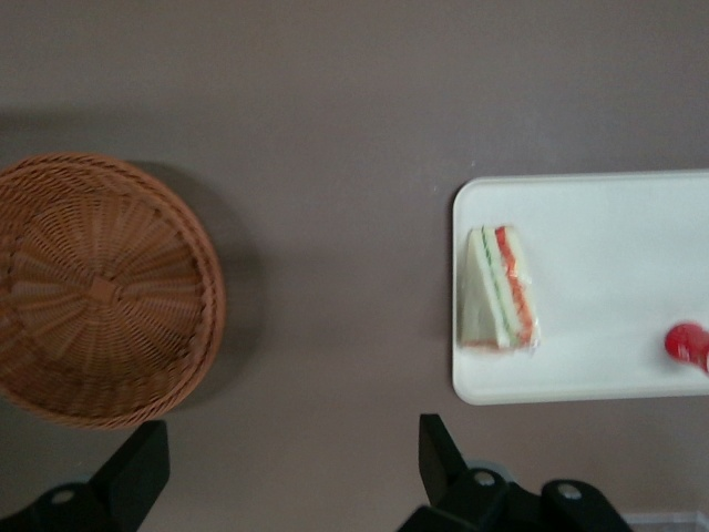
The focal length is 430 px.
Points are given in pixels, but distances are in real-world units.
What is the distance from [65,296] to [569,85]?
60.7 centimetres

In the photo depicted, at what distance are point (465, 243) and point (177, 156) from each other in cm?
33.6

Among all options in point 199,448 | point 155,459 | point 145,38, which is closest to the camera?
point 155,459

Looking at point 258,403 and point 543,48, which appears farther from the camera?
point 258,403

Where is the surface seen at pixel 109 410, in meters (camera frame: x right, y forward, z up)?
(-0.275, 0.472, -0.154)

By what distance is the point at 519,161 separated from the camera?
0.478m

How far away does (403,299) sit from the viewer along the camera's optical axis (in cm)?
50.3

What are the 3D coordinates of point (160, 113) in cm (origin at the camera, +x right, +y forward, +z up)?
(-21.5, 46.5, 17.2)

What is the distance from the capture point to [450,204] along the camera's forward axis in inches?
19.12

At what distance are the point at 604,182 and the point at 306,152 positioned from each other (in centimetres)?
33.7

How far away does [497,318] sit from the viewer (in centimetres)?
41.4

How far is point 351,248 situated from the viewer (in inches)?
19.37

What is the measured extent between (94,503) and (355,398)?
43.8cm

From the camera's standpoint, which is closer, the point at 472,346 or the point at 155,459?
the point at 155,459

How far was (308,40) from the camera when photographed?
1.494 feet

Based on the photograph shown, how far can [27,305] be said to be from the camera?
18.98 inches

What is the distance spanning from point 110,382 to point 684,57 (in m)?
0.731

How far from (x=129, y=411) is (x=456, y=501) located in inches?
18.61

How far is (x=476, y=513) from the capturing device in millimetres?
91

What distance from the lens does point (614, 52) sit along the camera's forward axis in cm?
46.1

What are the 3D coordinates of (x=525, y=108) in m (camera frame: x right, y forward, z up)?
(0.184, 0.469, 0.179)

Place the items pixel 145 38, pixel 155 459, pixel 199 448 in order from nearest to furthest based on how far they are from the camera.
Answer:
pixel 155 459
pixel 145 38
pixel 199 448

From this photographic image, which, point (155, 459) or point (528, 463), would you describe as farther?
point (528, 463)
